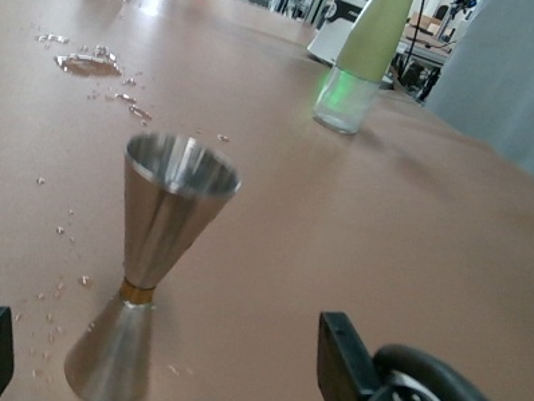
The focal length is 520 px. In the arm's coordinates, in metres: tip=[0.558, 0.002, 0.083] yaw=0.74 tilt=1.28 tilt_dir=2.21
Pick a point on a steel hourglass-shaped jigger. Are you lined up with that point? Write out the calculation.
Steel hourglass-shaped jigger: pixel (146, 262)
Where the gripper would land if it went straight down: below the image
Gap right in the image: about -0.008 m
Gap up in the image: about 0.046 m
Image right, in the arm's axes = (cos(yaw), sin(yaw)) = (cos(0.74), sin(0.74)) = (0.738, 0.674)
Image up, in the arm's axes = (-sin(yaw), cos(yaw)) = (-0.674, 0.738)
Move = gap right * image right + gap up * image up = -0.008 * (0.738, 0.674) + 0.046 * (-0.674, 0.738) = (-0.037, 0.029) m
Target = tip + move = (0.558, 0.002) + (-0.037, 0.029) = (0.521, 0.031) m
Length of the move = sqrt((-0.037)^2 + 0.029^2) = 0.047 m
Lined up (within 0.02 m)? 0.047 >= 0.02, so no
